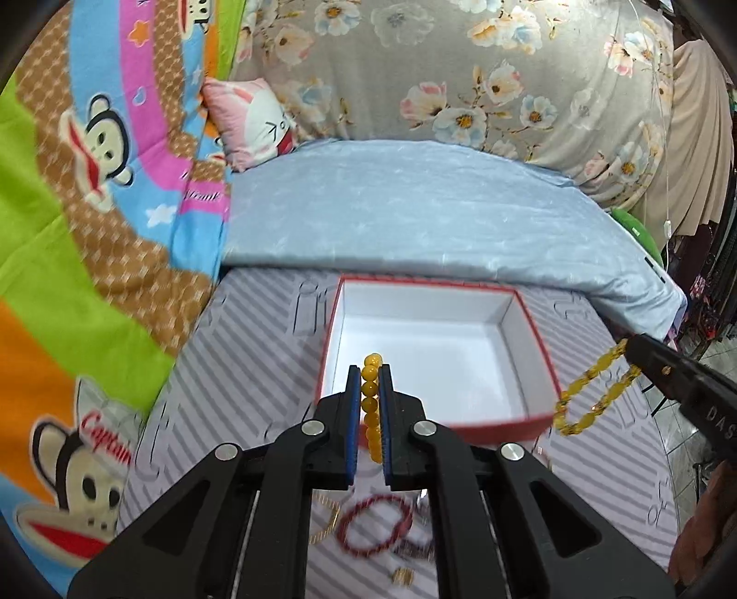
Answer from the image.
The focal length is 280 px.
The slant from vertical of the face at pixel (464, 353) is 89°.
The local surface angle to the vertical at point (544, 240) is 89°.
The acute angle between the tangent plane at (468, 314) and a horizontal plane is 85°.
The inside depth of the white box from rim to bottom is 59 mm.
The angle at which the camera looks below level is 41°.
